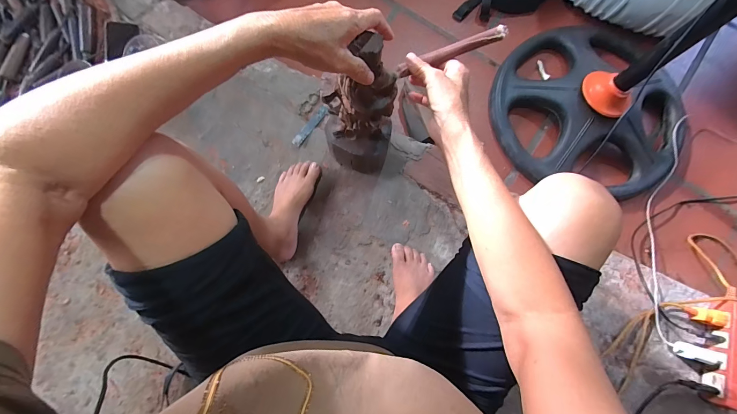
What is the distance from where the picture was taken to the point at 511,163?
76.0 centimetres

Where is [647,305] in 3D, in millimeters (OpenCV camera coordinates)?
(554, 196, 621)

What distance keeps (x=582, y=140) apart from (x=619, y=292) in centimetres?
33.5

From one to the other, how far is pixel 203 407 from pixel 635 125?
36.20 inches

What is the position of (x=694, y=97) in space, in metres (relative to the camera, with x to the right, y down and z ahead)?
(0.827, -0.278, 0.794)

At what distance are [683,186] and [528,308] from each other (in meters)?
0.757

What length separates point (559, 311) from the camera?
0.280 meters

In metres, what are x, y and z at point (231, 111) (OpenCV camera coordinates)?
(-0.314, -0.220, 0.721)

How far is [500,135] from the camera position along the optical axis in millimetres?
769

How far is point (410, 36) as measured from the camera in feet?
2.751

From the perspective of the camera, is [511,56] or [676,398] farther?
[511,56]

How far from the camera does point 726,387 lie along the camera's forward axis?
0.549 meters

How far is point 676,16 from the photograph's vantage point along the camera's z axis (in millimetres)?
687

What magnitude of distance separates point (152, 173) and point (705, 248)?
1.032 meters

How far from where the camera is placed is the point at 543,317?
279mm

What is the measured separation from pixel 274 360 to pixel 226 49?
24.9 cm

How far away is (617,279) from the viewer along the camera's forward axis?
64.2 cm

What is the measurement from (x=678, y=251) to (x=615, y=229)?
1.963 ft

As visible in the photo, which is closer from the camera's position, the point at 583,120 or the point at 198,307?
the point at 198,307

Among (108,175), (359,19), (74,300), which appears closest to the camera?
(108,175)

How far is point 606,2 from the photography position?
2.424 feet

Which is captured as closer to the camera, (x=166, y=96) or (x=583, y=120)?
(x=166, y=96)

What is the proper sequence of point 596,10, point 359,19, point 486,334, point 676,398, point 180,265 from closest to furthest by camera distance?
1. point 180,265
2. point 359,19
3. point 486,334
4. point 676,398
5. point 596,10
